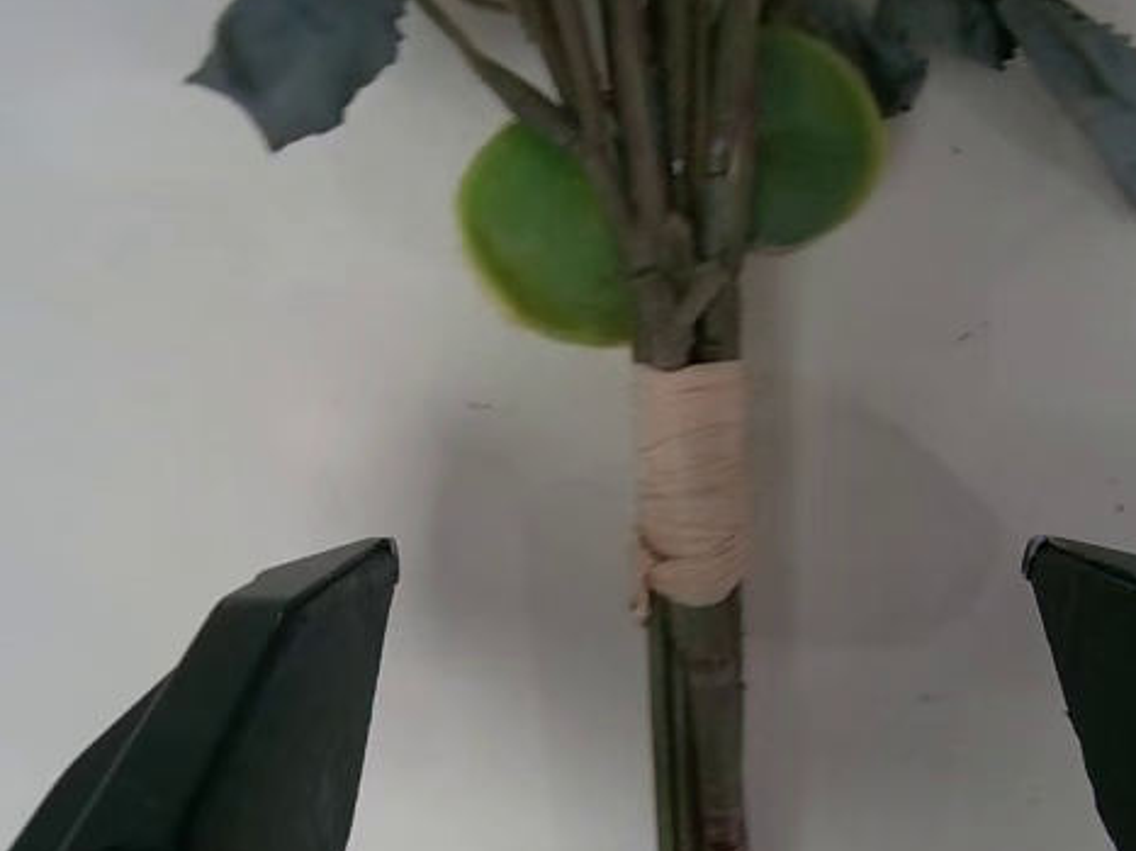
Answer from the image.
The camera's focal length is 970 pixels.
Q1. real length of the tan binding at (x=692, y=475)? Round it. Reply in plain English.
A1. Based on the photo, the length of the tan binding at (x=692, y=475) is estimated at 0.03 metres.

